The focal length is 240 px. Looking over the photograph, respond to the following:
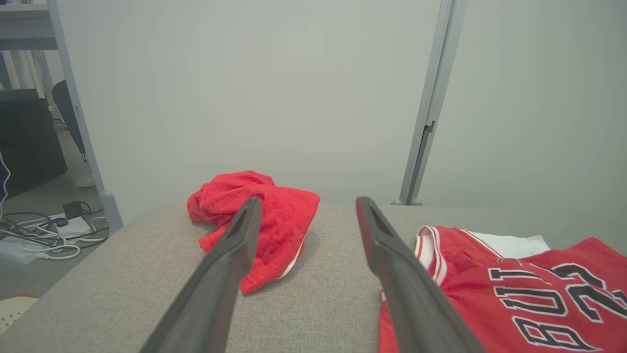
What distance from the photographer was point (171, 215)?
0.428 meters

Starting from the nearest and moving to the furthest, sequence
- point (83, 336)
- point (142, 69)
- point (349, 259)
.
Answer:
point (83, 336) < point (349, 259) < point (142, 69)

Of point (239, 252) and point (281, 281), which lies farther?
point (281, 281)

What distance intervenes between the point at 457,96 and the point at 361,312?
2.274 feet

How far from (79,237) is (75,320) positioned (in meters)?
0.992

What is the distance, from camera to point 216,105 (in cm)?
66.9

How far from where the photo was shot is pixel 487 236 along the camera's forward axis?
0.377m

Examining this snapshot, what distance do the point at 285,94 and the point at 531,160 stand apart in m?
0.817

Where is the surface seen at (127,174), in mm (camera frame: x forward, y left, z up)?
(743, 591, 42)

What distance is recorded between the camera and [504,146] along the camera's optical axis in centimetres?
74.5

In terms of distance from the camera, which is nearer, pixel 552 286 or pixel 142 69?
pixel 552 286

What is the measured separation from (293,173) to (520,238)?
1.853ft

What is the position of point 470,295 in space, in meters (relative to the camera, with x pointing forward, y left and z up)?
(0.247, -0.164, -0.113)

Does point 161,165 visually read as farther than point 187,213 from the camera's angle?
Yes

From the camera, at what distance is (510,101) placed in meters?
0.689

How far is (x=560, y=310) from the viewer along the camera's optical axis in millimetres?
218

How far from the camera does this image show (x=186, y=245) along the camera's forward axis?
0.337m

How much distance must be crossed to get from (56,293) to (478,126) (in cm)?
97.4

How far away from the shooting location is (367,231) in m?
0.086

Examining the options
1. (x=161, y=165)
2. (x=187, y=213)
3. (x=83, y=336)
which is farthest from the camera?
(x=161, y=165)

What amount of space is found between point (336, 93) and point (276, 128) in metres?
0.197

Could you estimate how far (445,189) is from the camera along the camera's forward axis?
31.85 inches

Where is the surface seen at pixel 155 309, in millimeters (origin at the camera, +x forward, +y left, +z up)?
(242, 165, -125)
